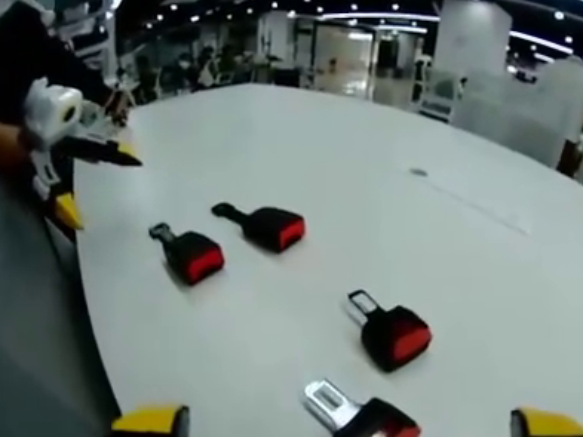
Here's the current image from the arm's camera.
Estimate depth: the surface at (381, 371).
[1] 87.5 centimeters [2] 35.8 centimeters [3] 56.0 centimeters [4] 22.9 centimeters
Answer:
[4]
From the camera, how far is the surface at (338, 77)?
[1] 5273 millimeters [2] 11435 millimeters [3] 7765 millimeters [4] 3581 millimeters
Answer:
[1]
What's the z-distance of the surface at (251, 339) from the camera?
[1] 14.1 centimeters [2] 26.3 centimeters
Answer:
[2]
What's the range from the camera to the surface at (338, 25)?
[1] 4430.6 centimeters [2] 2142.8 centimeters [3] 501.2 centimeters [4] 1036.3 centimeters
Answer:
[3]
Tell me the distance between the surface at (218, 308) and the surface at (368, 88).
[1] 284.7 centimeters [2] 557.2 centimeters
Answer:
[2]
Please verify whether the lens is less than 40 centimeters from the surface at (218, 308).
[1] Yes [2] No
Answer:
[1]
